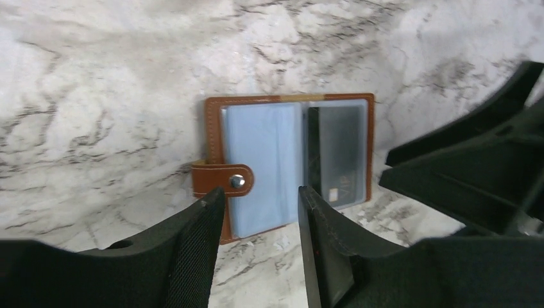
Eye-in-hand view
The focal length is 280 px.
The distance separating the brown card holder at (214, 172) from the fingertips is 0.041 metres.
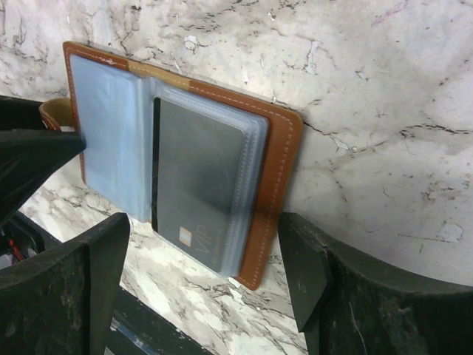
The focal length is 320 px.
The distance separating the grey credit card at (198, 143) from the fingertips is 0.036 metres.
